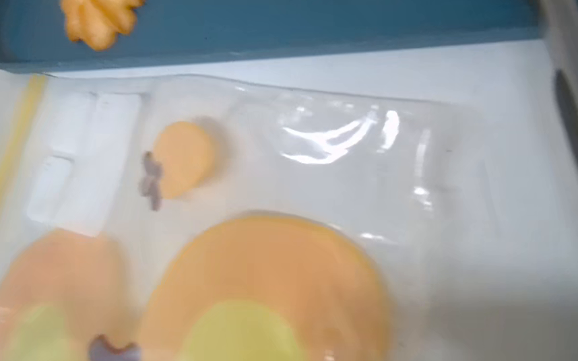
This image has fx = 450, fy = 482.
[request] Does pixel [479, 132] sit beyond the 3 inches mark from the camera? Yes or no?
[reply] yes
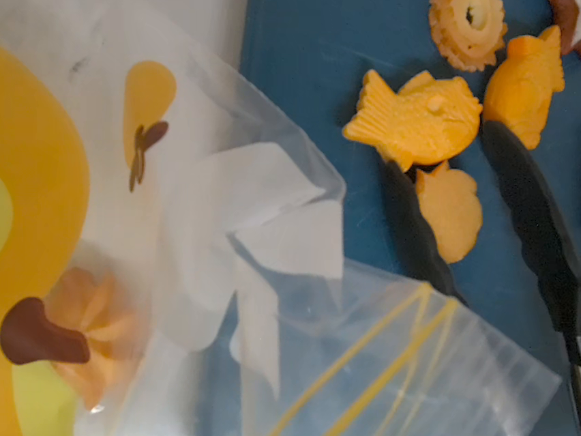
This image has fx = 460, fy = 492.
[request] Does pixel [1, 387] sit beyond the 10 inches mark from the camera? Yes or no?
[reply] no
